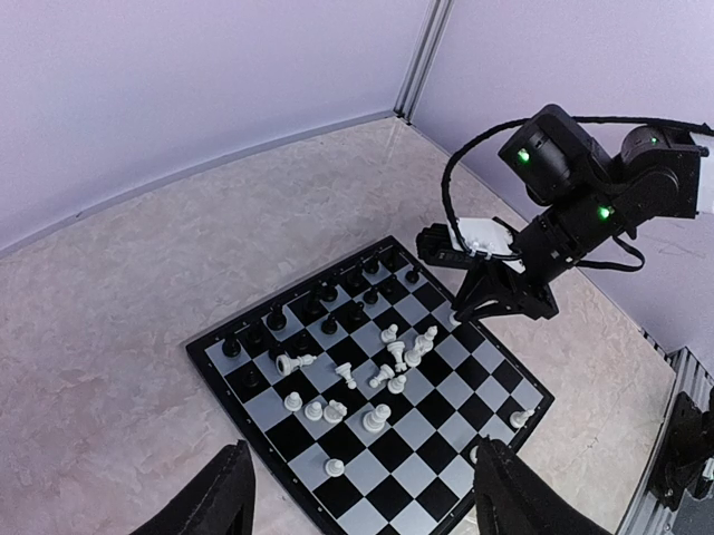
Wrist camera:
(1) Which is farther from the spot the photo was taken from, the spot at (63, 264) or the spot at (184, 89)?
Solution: spot at (184, 89)
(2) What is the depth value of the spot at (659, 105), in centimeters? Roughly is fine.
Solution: 43
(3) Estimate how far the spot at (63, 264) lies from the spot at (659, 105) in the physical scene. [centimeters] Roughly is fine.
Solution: 83
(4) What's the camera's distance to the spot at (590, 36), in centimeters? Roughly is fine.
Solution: 46
